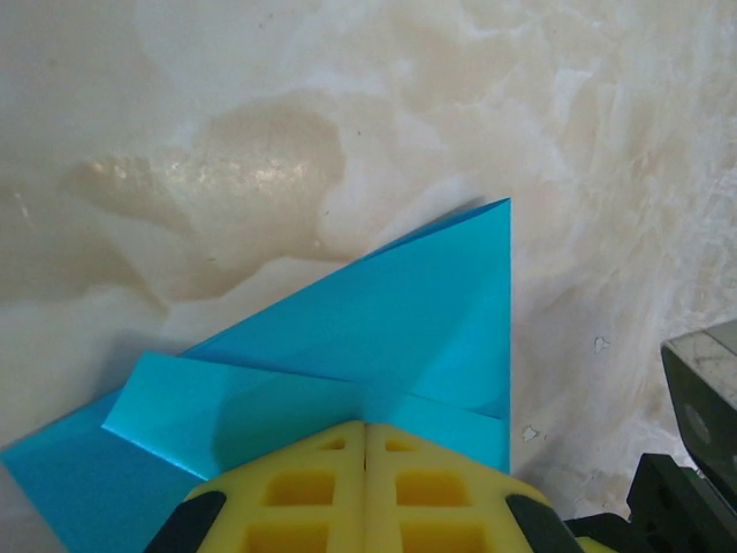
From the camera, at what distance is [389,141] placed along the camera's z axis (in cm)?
8.3

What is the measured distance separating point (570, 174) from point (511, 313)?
44mm

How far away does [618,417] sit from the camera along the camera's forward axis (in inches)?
8.55

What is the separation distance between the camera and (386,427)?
88 millimetres

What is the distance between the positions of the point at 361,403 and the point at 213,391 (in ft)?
0.106

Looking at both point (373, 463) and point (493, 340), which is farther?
point (493, 340)

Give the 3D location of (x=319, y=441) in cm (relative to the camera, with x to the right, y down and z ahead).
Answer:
(-0.7, 2.9, 8.1)

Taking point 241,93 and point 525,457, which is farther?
point 525,457

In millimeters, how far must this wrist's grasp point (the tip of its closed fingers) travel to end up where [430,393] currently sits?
21

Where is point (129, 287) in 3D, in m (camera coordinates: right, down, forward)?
(-0.030, 0.001, 0.059)

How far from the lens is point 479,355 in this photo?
0.376ft

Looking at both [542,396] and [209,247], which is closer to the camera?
[209,247]

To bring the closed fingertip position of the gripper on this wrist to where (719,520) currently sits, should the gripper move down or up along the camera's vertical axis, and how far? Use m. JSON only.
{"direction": "down", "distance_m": 0.035}

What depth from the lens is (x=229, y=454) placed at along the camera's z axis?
0.074m

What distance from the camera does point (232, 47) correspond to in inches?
2.39

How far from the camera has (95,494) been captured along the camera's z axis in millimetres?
62

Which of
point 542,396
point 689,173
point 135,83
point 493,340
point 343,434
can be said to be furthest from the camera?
point 689,173

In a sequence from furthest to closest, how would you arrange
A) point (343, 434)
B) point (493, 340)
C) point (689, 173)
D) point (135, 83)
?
1. point (689, 173)
2. point (493, 340)
3. point (343, 434)
4. point (135, 83)

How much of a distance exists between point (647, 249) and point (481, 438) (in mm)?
124

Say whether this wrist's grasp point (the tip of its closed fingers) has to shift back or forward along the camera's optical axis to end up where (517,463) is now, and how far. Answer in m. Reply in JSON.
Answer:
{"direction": "forward", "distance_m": 0.058}

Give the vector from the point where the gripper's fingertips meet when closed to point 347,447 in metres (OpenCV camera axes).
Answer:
(-0.003, -0.005, -0.015)

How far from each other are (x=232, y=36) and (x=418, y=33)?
0.037 metres

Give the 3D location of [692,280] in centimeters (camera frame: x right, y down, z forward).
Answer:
(18.8, 0.0, 25.4)

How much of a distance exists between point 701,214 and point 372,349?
23.5 centimetres

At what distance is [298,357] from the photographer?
7.9 cm

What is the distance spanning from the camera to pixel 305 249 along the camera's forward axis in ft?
0.249

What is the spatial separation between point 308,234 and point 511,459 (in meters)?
0.114
